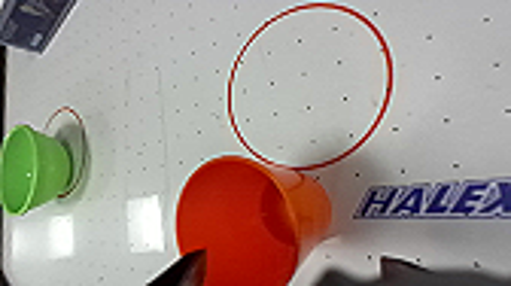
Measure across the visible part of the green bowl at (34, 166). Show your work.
Real size ≈ 8.3 cm
Opposite edges: (34, 132), (34, 205)
Size in the image = 205 - 132 = 73 px
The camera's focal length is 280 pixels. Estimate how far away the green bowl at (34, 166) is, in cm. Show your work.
Depth = focal length * real size / size in the image = 280 * 8.3 / 73 = 31.8 cm
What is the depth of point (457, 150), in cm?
15.0
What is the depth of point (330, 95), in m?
0.191
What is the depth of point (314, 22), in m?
0.201
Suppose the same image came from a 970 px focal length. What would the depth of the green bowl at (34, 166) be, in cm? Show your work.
Depth = focal length * real size / size in the image = 970 * 8.3 / 73 = 110.3 cm
